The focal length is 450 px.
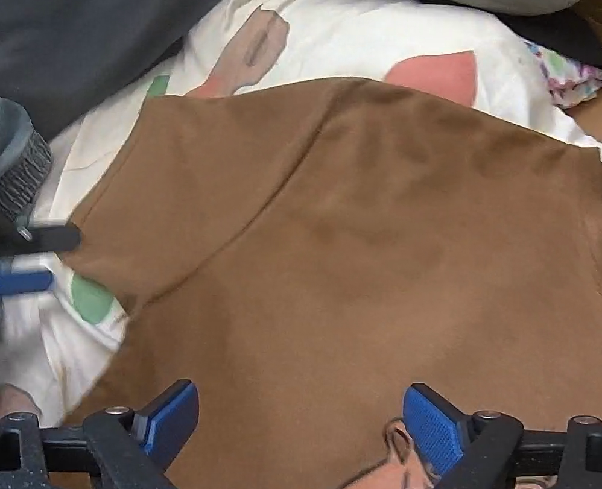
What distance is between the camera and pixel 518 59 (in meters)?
0.301

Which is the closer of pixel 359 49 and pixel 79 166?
pixel 359 49

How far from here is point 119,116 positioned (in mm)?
418

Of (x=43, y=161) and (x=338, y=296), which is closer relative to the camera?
(x=338, y=296)

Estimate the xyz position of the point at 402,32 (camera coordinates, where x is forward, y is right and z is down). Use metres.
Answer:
(0.318, 0.077, -0.168)

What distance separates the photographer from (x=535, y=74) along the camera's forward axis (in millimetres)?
306

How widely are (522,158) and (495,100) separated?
50 mm

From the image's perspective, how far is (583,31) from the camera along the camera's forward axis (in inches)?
13.30

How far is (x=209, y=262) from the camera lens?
29.0cm

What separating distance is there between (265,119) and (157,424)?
0.277 m

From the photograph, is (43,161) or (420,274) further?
(43,161)

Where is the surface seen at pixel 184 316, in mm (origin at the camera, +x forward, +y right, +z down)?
(274, -73, 45)

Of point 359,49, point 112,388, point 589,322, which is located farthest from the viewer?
point 359,49

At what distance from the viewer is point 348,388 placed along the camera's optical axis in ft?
0.776

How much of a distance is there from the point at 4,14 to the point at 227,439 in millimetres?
429

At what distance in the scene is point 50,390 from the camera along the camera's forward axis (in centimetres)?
27.4

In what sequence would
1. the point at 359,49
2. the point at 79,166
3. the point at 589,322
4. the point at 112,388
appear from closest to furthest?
1. the point at 589,322
2. the point at 112,388
3. the point at 359,49
4. the point at 79,166

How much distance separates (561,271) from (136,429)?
0.252 m

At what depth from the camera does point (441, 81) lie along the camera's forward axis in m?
0.302

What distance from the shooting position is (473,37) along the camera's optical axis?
30.4cm

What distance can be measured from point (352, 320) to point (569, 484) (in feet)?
0.666

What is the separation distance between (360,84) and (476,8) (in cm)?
13.1

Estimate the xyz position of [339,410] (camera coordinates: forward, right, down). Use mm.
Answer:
(231, 21, 90)
